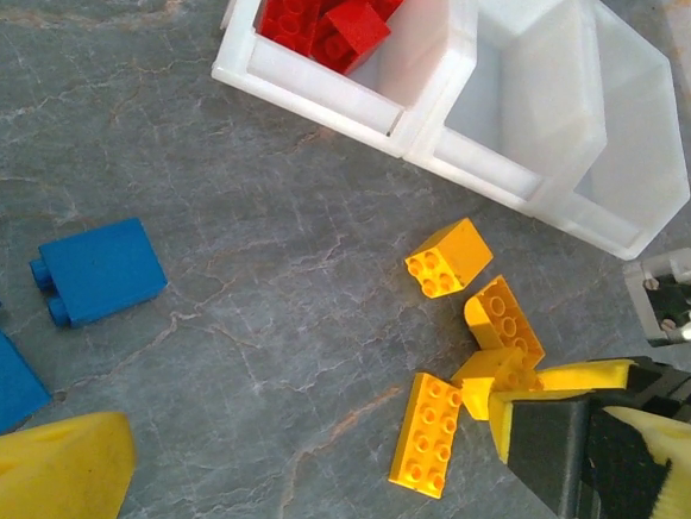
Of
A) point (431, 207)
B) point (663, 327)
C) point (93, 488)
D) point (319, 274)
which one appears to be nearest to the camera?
point (93, 488)

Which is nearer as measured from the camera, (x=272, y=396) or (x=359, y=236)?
(x=272, y=396)

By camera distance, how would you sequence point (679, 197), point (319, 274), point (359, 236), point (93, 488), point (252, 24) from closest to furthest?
point (93, 488) → point (252, 24) → point (319, 274) → point (359, 236) → point (679, 197)

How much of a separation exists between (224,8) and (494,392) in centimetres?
28.1

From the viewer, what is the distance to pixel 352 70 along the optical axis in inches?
12.64

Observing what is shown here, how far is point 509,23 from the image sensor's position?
0.387 m

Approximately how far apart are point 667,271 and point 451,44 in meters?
0.161

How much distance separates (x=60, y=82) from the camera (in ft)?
0.749

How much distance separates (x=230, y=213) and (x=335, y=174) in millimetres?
76

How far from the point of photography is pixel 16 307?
0.645ft

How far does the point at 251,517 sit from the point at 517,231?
10.88 inches

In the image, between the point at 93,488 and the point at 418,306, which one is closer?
the point at 93,488

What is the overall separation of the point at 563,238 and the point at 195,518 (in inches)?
13.54

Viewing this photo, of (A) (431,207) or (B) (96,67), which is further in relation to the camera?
(A) (431,207)

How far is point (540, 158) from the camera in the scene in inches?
13.36

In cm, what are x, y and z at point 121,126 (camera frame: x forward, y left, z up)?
(23.7, 11.3, 6.7)

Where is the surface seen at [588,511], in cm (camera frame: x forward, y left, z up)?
(21.1, -11.2, -11.6)

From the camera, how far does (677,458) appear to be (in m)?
0.068

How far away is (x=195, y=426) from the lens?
219mm

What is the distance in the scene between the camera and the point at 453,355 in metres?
0.306

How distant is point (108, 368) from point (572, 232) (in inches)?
12.82

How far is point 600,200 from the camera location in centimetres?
41.7

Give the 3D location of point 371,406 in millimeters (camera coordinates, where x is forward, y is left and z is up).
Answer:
(267, -15, -84)
